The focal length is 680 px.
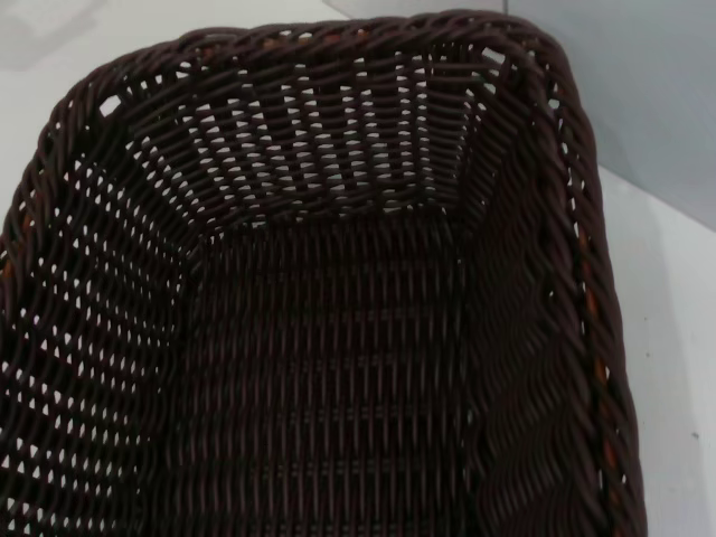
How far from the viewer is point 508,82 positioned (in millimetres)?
256

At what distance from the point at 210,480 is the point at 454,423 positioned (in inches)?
4.37

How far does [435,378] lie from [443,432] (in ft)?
0.081

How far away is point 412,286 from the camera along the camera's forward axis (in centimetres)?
33.1

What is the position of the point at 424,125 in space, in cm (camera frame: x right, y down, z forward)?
(2.6, -6.3, 29.7)

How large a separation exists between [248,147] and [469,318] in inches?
5.10

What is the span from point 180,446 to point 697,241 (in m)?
0.259

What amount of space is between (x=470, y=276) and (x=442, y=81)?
0.309 feet

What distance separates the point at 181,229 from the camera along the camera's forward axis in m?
0.346

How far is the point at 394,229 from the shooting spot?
34.8 cm

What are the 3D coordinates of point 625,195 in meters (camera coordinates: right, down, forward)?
(0.130, -0.037, 0.341)

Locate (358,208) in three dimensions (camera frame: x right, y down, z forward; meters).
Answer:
(-0.004, -0.032, 0.351)

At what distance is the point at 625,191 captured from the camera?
13.44 inches

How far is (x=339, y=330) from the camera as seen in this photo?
32.7 cm

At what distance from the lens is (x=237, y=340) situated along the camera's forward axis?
334 mm

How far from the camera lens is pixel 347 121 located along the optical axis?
29.9 centimetres

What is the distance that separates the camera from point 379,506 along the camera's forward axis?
285 mm

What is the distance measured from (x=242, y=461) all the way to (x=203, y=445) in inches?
0.83
